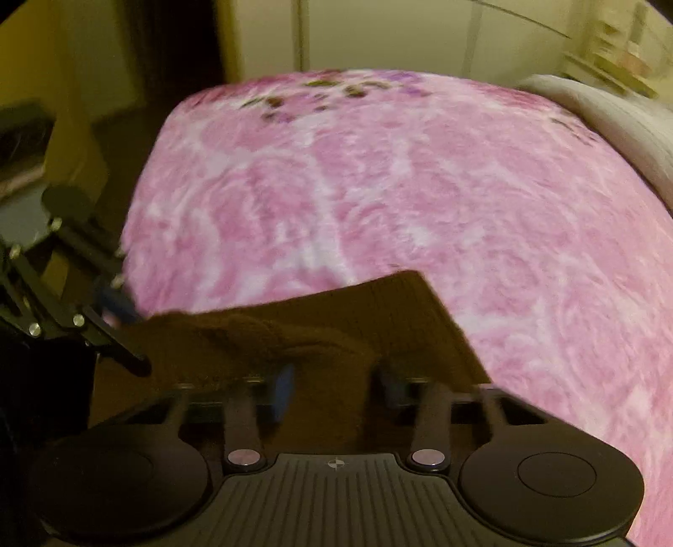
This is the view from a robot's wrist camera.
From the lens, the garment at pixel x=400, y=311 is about 18 centimetres away.
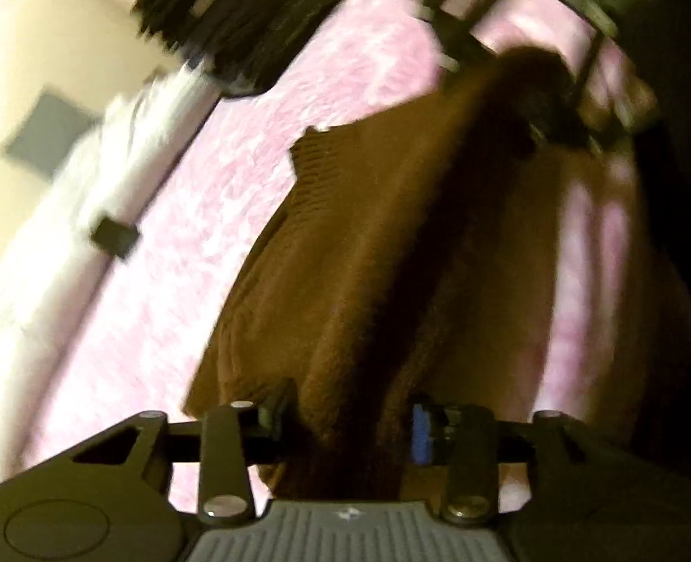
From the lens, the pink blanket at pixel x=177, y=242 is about 55 centimetres away.
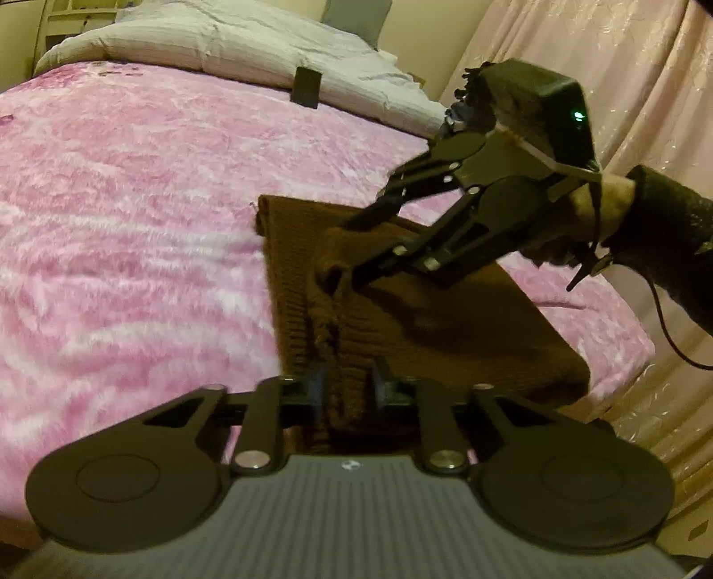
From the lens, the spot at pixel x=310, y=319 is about 18 centimetres away.
